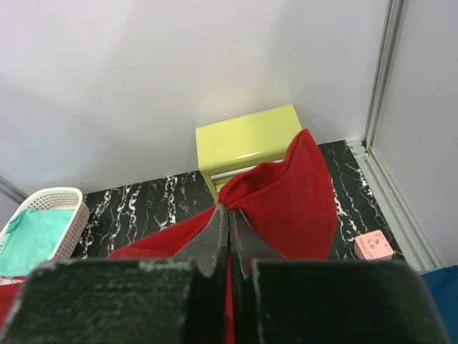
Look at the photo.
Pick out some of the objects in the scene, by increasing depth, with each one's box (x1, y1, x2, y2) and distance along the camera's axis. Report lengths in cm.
1. pink box: [354, 230, 394, 260]; 61.0 cm
2. turquoise cloth: [0, 208, 74, 277]; 87.7 cm
3. white plastic basket: [0, 187, 89, 259]; 94.0 cm

